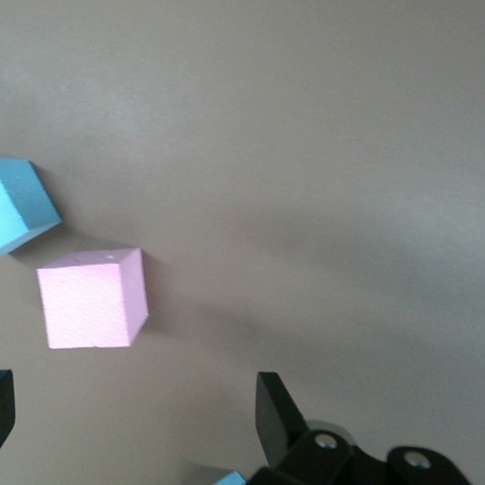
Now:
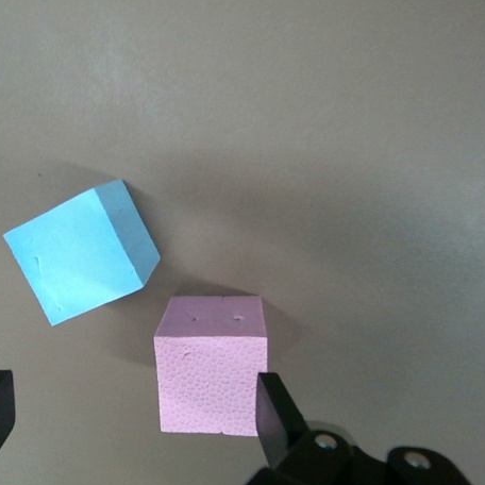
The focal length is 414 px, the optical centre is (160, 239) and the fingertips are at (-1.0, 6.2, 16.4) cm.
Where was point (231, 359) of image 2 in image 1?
[94, 283]
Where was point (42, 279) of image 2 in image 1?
out of view
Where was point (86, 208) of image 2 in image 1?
out of view
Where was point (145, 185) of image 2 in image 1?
[46, 164]
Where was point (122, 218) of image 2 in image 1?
[19, 184]
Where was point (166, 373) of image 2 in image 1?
[48, 298]
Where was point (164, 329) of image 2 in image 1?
[48, 265]
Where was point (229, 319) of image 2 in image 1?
[101, 258]
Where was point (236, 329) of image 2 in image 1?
[102, 262]
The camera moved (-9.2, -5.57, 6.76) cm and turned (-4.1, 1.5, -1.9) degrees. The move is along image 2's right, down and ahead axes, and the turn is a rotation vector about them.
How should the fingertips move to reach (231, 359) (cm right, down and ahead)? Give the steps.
In image 1: (94, 283)
Lens distortion: small
Without the rotation = (94, 283) rotated by (4.1, -1.5, 1.9) degrees = (82, 251)
Shift in x = 82 - 231 = -149 px
Pixels from centre = 82 - 160 = -78 px
Depth = (focal length × move right - pixels from centre × move ahead) / shift = (414 × (-9.2) - (-78) × 6.76) / (-149) = (-3808.8 - (-527.28)) / (-149) = -3281.52 / (-149) = 22.0 cm
Right of the camera = (x - centre x) × depth / focal length = (231 - 160) × 22.0 / 414 = 3.8 cm
Down from the camera = (y - centre y) × depth / focal length = (359 - 239) × 22.0 / 414 = 6.4 cm
From the fingertips = (right, down, depth) - fingertips = (3.8, 6.4, 22.0) - (-1.0, 6.2, 16.4) = (4.8, 0.2, 5.6) cm
Is that point where the fingertips would close? no
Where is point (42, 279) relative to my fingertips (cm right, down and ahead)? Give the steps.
In image 1: out of view, so can't triangulate
Estimated depth ≈ 22.9 cm
Right of the camera = (x - centre x) × depth / focal length = (42 - 160) × 22.9 / 414 = -6.5 cm
Down from the camera = (y - centre y) × depth / focal length = (279 - 239) × 22.9 / 414 = 2.2 cm
From the fingertips = (right, down, depth) - fingertips = (-6.5, 2.2, 22.9) - (-1.0, 6.2, 16.4) = (-5.5, -4.0, 6.5) cm
Is that point where the fingertips would close? no
